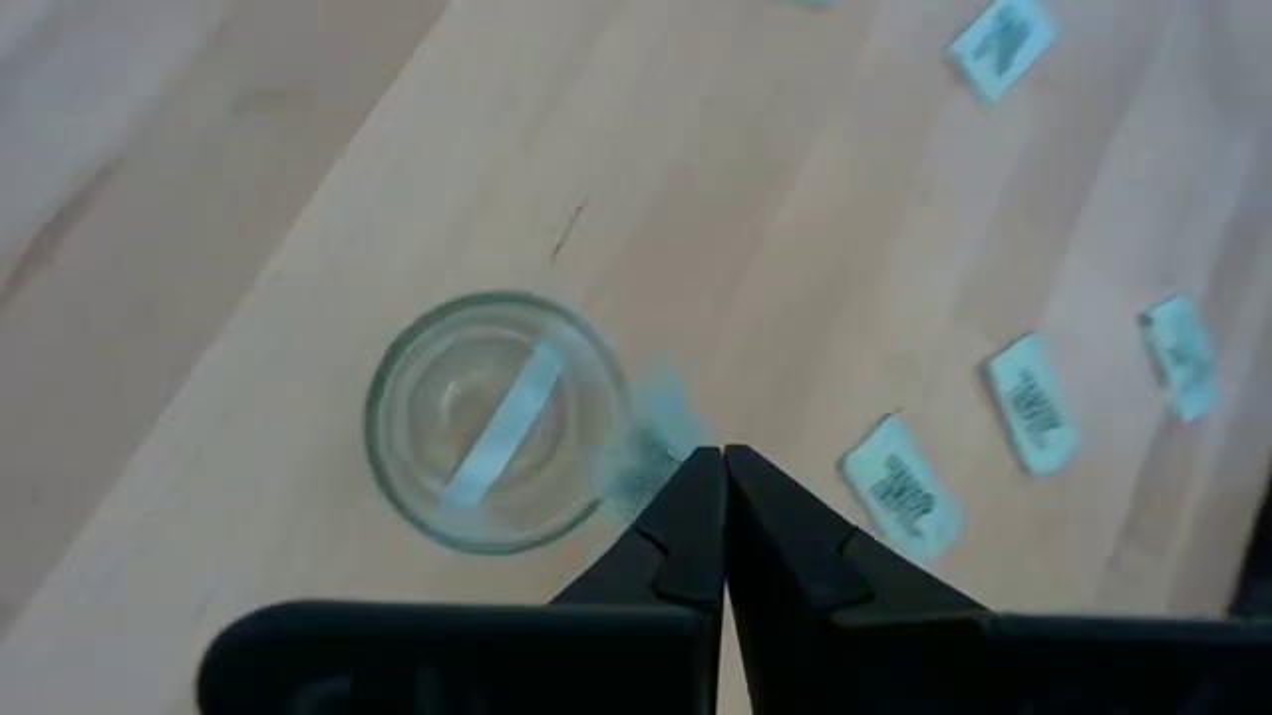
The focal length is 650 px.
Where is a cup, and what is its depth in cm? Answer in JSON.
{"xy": [408, 467], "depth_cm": 20.8}
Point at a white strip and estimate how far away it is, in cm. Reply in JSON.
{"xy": [499, 426], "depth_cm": 21.6}
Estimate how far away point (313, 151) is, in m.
0.20
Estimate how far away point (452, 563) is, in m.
0.21
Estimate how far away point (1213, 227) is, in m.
0.35
